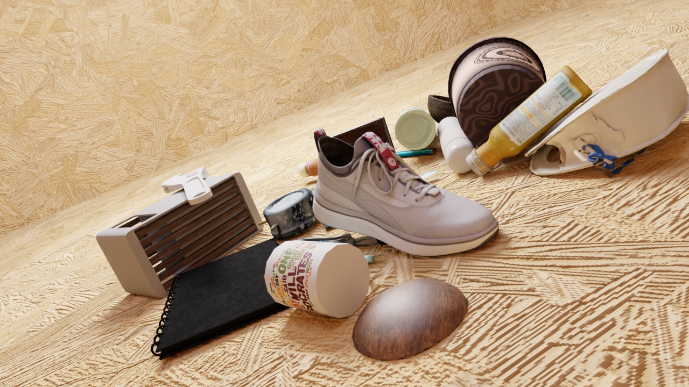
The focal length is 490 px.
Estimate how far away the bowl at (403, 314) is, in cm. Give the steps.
Opposite edges: (355, 347), (460, 290)
Real size parallel to the image plane ≈ 11.1 cm
Apparent size = √((460 − 355)² + (347 − 290)²) = 119 px
Distance = focal length × real size / apparent size = 490 × 11.1 / 119 = 45.7 cm
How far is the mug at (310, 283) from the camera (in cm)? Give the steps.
Opposite edges: (264, 278), (369, 278)
Real size parallel to the image plane ≈ 11.6 cm
Apparent size = 369 − 264 = 105 px
Distance = focal length × real size / apparent size = 490 × 11.6 / 105 = 54.1 cm
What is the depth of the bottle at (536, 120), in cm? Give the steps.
Opposite edges: (472, 170), (579, 78)
Real size parallel to the image plane ≈ 20.1 cm
Apparent size = √((579 − 472)² + (170 − 78)²) = 141 px
Distance = focal length × real size / apparent size = 490 × 20.1 / 141 = 69.9 cm
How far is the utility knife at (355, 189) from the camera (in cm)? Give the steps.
Opposite edges: (312, 189), (433, 174)
Real size parallel to the image plane ≈ 19.5 cm
Apparent size = √((433 − 312)² + (189 − 174)²) = 122 px
Distance = focal length × real size / apparent size = 490 × 19.5 / 122 = 78.3 cm
